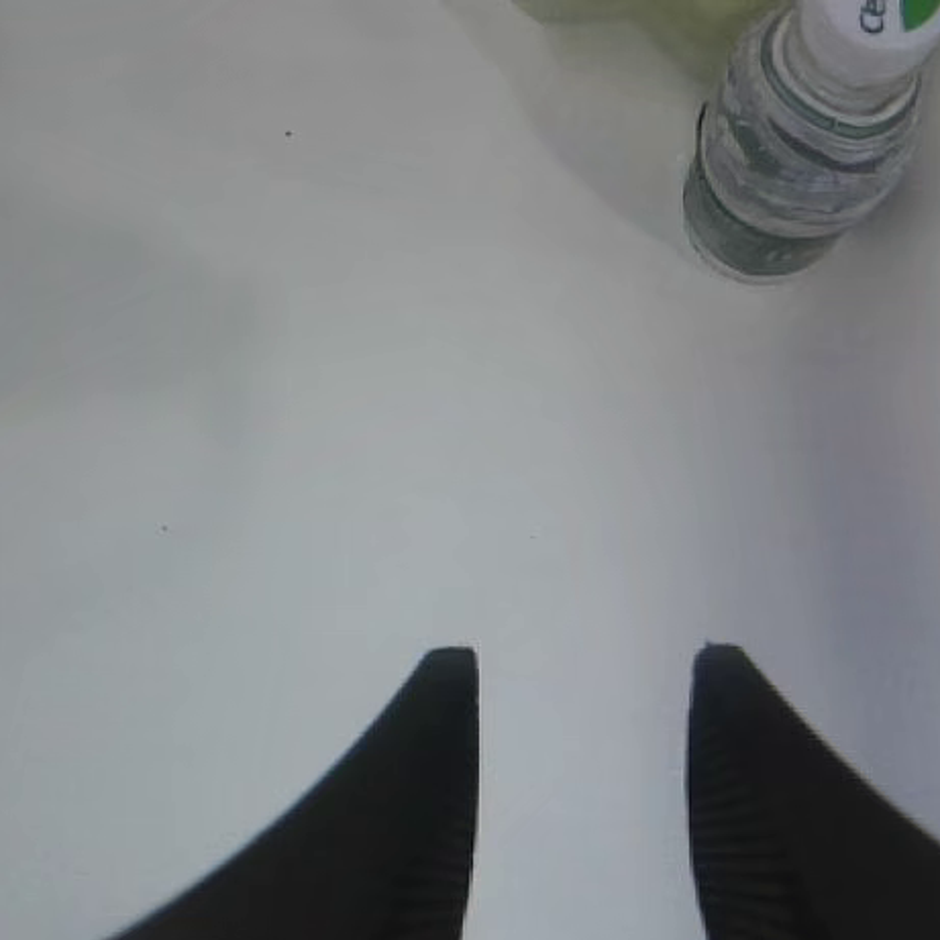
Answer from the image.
<question>Compute the depth of the bottle at (x=810, y=123) in camera coordinates. Give it in mm. Digits only.</question>
<answer>252</answer>
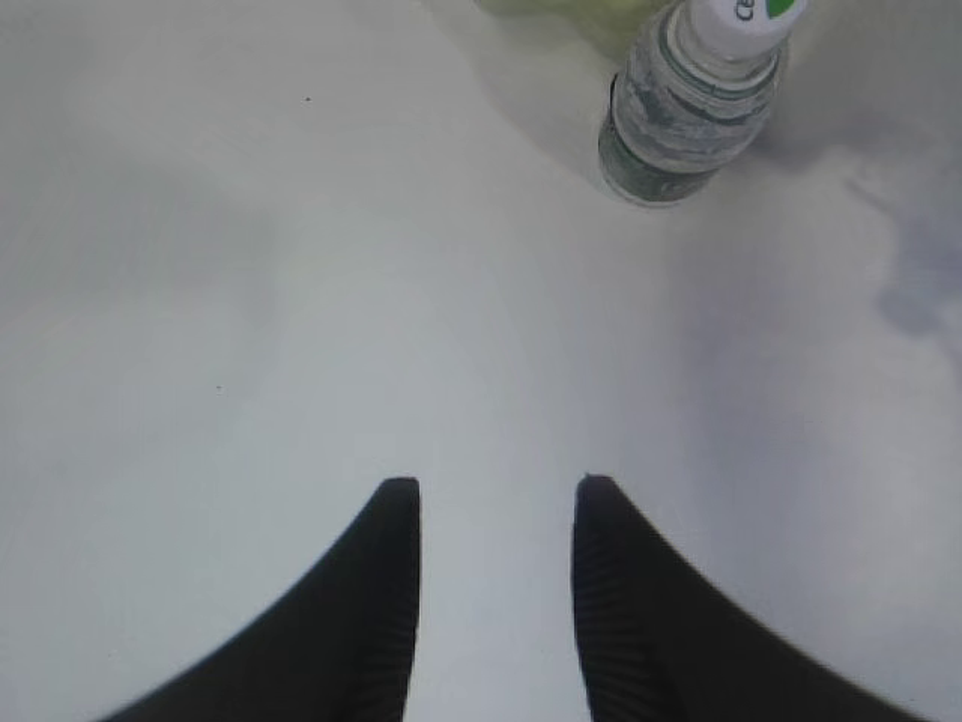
<question>Compute the depth of the bottle at (x=696, y=86) in camera coordinates. Give it in mm. Digits only.</question>
<answer>249</answer>
